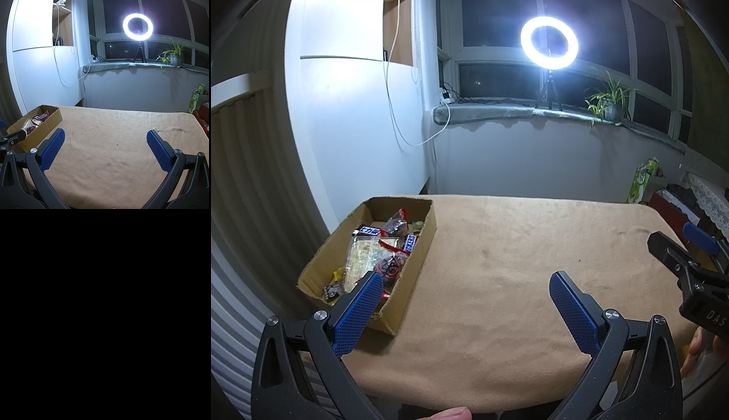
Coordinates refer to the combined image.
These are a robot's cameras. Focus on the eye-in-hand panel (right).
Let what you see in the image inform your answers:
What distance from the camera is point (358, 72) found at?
31.6 centimetres

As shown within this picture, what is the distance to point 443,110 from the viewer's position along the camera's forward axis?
752mm

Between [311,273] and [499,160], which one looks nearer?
[311,273]

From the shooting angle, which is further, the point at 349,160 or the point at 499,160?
the point at 499,160

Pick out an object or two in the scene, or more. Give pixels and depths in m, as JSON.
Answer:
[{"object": "tan cloth-covered table", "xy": [518, 259], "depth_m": 0.332}, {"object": "open brown cardboard box", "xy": [418, 259], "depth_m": 0.300}]

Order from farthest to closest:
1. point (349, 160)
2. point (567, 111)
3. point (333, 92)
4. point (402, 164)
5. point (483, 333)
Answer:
point (567, 111), point (402, 164), point (349, 160), point (333, 92), point (483, 333)

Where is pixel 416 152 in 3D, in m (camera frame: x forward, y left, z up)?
(0.750, 0.197, 0.251)

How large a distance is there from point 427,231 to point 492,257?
0.396 feet

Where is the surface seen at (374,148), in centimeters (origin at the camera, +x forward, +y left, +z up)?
(45.0, 23.4, 16.9)

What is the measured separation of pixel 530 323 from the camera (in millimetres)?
230

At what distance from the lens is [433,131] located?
802 millimetres

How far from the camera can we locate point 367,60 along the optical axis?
1.085 ft

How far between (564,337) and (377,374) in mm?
247

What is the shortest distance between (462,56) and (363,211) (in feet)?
4.662

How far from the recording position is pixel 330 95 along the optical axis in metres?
0.255

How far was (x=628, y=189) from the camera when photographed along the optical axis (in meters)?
0.834

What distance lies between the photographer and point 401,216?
0.370 meters

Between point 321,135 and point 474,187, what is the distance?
746 millimetres
